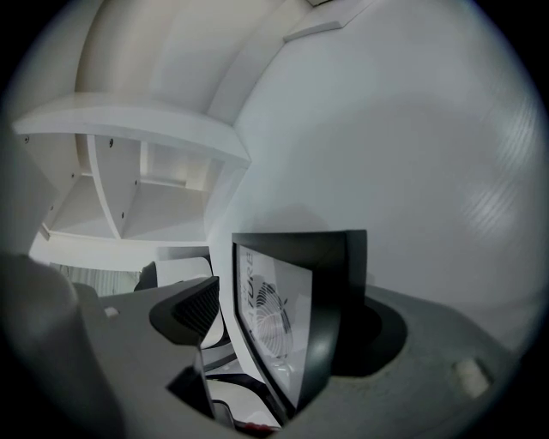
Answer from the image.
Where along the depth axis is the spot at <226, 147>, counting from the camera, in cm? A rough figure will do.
Roughly 19 cm.

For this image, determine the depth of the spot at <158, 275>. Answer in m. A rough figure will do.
Roughly 0.47 m.

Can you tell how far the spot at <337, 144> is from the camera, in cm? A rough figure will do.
Roughly 10 cm.

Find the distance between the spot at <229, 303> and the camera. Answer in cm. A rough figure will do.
Roughly 25 cm.

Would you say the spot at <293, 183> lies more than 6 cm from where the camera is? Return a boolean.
True

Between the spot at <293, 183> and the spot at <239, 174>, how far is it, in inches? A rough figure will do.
Roughly 5 in.

